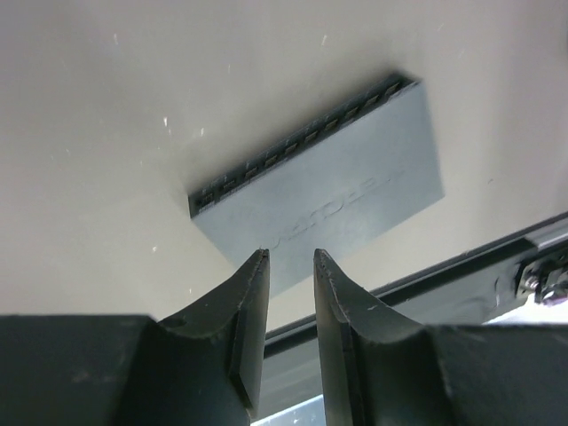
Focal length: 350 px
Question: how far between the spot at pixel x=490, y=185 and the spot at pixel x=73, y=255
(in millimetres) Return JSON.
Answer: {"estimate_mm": 338}

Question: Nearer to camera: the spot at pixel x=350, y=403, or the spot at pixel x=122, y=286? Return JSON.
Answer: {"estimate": "spot at pixel x=350, y=403"}

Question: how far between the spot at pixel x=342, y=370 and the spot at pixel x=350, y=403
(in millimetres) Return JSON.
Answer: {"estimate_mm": 6}

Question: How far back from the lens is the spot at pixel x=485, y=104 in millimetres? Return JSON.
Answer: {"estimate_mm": 255}

